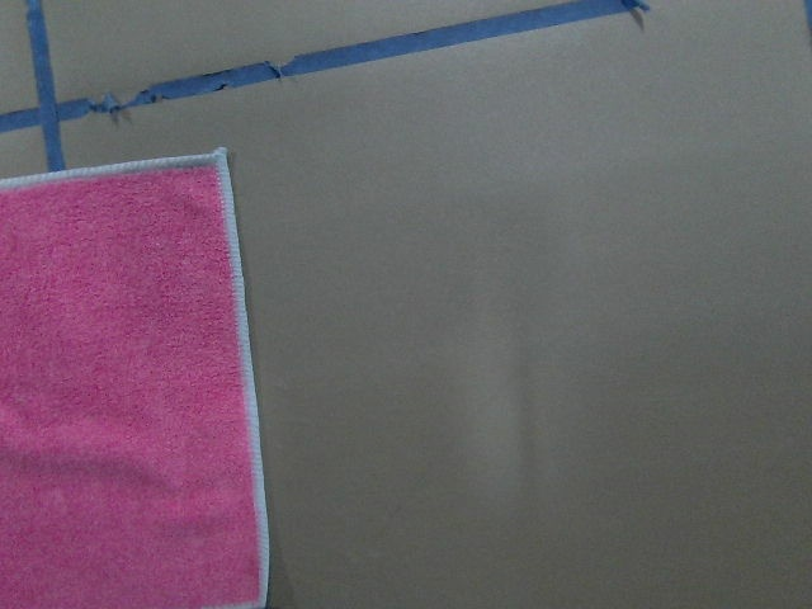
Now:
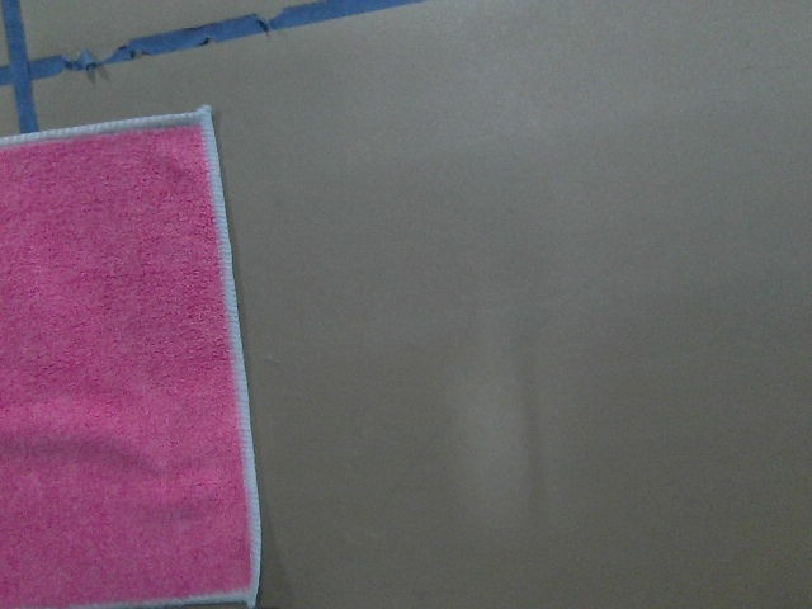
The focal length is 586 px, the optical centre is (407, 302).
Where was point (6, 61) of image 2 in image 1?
[36, 103]
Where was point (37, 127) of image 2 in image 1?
[64, 166]
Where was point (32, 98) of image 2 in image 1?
[59, 138]
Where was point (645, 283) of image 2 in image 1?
[634, 320]
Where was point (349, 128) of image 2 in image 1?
[356, 170]
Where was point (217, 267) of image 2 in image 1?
[231, 299]
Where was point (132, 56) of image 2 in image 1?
[153, 100]
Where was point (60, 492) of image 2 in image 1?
[82, 508]
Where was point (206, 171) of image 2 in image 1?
[221, 209]
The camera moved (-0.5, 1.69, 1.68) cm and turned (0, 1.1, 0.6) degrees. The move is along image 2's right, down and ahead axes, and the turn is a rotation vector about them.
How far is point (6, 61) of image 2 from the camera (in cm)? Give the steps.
In image 1: (36, 103)
Lens distortion: small
Without the rotation = (36, 103) rotated by (0, -1.1, -0.6) degrees = (18, 105)
Disparity in y = 105 - 61 = 44 px
Pixels from centre = 105 - 302 = -197 px
Depth = (focal length * move down - pixels from centre * move ahead) / disparity = (586 * 1.69 - (-197) * 1.68) / 44 = (990.34 - (-330.96)) / 44 = 1321.3 / 44 = 30.0 cm
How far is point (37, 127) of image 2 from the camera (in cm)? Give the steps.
In image 1: (64, 166)
Lens distortion: small
Without the rotation = (64, 166) rotated by (0, -1.1, -0.6) degrees = (47, 168)
Disparity in y = 168 - 127 = 41 px
Pixels from centre = 168 - 302 = -134 px
Depth = (focal length * move down - pixels from centre * move ahead) / disparity = (586 * 1.69 - (-134) * 1.68) / 41 = (990.34 - (-225.12)) / 41 = 1215.46 / 41 = 29.6 cm
